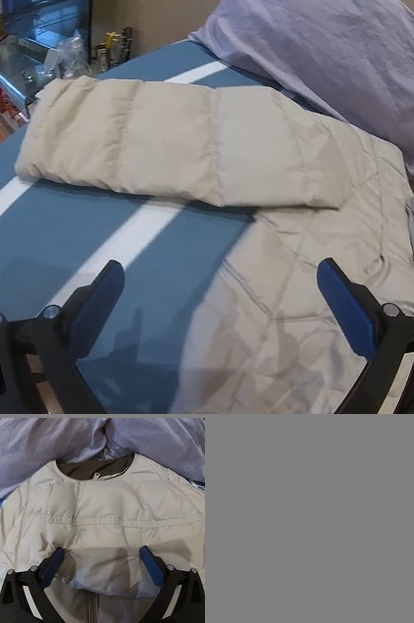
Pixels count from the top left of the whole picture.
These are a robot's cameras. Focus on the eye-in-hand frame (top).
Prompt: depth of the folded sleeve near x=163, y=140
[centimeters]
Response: ~22.4 cm

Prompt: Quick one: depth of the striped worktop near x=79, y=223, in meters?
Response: ~0.186 m

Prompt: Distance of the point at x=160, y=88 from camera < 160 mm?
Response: no

